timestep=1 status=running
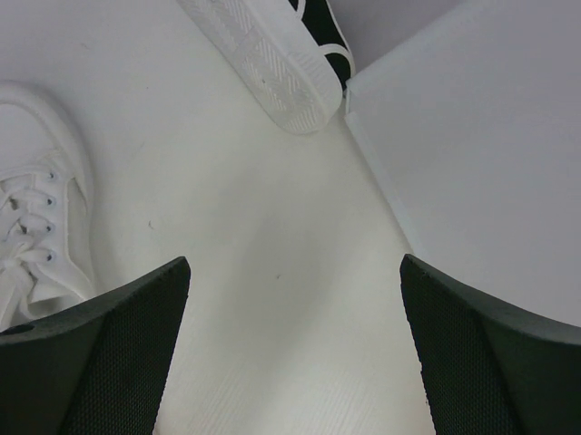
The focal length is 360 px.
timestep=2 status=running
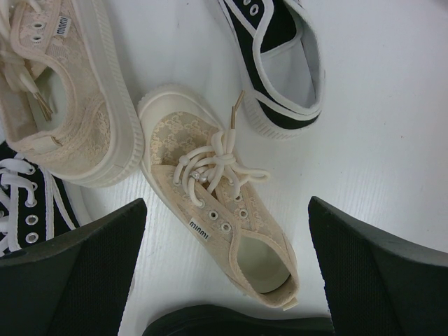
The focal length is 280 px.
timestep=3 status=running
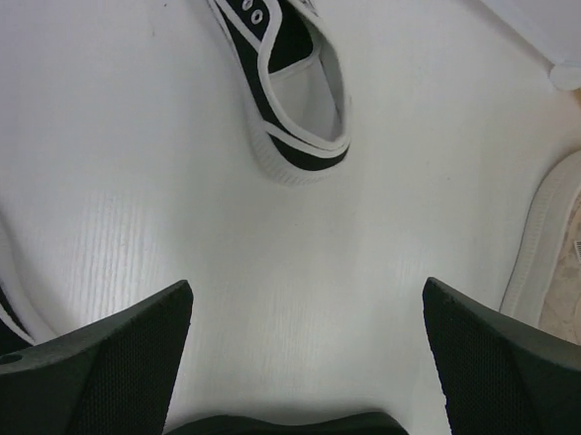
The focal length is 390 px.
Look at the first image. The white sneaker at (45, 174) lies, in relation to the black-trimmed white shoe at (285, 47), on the left side of it in the image.
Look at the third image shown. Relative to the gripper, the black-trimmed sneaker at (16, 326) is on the left.
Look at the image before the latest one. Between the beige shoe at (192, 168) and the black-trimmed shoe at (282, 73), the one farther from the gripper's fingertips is the black-trimmed shoe.
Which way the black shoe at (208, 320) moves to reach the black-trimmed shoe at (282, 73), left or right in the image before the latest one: right.
